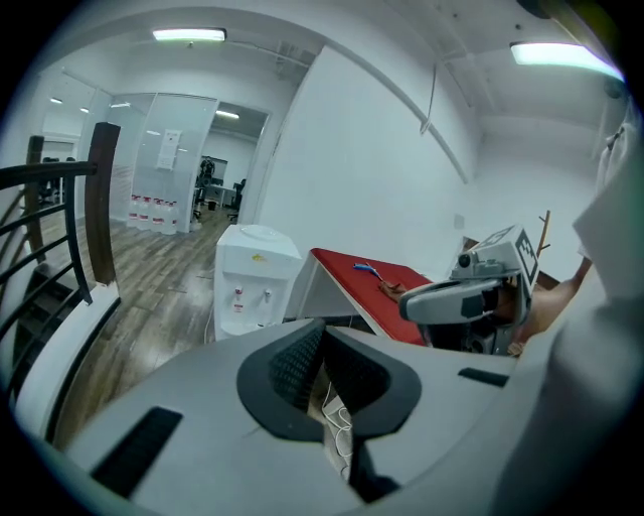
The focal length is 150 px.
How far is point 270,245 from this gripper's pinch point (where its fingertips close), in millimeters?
492

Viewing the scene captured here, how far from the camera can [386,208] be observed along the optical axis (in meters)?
1.154

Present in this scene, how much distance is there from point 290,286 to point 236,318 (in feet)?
0.960

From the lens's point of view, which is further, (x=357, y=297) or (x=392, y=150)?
(x=392, y=150)

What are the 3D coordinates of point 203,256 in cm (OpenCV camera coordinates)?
(-158.6, 1.7, 173.4)

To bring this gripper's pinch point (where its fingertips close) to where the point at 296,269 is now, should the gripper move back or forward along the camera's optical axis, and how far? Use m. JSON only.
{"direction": "forward", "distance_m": 0.461}

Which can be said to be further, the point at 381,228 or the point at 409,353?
the point at 381,228

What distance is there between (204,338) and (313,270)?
932 millimetres

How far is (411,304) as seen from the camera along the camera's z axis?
0.132 meters

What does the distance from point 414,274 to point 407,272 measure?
8.9cm

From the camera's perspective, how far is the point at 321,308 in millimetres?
1274

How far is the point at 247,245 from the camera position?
1.582ft

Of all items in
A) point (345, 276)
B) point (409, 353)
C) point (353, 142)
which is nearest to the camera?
point (409, 353)

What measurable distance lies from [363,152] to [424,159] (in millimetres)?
698

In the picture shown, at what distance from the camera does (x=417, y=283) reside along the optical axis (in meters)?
1.077

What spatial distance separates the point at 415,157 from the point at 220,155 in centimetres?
525.0

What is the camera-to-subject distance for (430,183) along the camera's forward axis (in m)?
1.233

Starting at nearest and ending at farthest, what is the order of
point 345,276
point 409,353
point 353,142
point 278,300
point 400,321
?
1. point 409,353
2. point 400,321
3. point 278,300
4. point 345,276
5. point 353,142

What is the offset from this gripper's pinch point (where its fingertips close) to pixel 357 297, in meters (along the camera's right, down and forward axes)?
(0.141, 0.126, 0.506)

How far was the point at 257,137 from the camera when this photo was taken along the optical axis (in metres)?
3.837

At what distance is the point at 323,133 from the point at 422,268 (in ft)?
5.735

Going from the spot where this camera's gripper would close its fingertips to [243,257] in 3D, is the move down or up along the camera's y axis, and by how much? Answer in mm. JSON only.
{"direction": "up", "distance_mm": 46}

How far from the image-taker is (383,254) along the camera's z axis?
1323 mm

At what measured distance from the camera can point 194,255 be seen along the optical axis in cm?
167.2

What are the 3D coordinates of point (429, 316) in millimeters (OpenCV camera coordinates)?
(103, 59, 123)

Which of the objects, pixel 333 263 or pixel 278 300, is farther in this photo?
pixel 333 263

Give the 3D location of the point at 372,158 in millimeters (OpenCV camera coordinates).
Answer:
(363, -694, 956)
